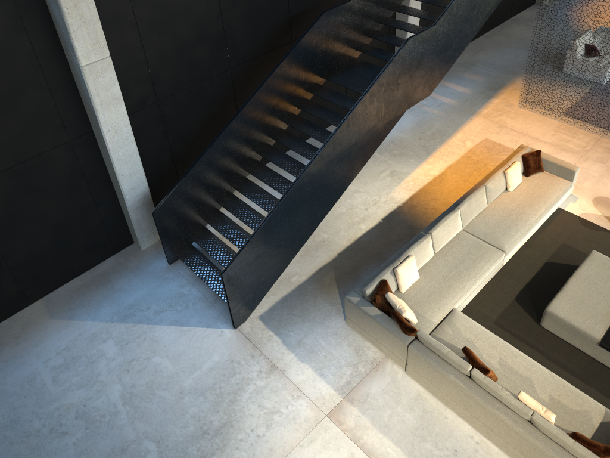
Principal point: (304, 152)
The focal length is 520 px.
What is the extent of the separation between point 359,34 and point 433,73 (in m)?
1.75

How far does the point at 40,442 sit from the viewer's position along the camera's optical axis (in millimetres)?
6196

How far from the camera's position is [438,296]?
7.02m

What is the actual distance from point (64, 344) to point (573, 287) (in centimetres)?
700

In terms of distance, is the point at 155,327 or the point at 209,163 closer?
the point at 155,327

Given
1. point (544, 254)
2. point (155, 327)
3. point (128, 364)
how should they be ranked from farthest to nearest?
point (544, 254) → point (155, 327) → point (128, 364)

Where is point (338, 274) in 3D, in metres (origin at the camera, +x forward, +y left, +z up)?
(7.96, -0.51, -1.86)

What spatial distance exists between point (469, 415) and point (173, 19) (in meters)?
6.46

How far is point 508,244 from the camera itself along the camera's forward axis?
304 inches

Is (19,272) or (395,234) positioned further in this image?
(395,234)

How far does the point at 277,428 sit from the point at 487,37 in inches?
463

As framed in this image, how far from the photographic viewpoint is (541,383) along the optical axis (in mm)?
5950

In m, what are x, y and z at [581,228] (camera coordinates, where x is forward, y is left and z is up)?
(8.37, -4.42, -1.21)

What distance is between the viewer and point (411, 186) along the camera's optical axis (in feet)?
31.2

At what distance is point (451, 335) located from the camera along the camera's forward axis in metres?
6.53

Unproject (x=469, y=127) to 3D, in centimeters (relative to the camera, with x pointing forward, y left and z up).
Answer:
(1092, -343, 53)

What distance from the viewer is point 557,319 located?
6.67m

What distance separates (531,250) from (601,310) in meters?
1.52

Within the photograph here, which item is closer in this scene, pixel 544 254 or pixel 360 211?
pixel 544 254

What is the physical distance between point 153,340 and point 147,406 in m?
0.94

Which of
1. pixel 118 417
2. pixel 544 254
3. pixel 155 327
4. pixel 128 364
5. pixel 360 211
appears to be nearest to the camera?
pixel 118 417

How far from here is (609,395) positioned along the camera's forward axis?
617cm

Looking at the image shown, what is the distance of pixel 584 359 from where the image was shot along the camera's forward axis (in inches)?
258
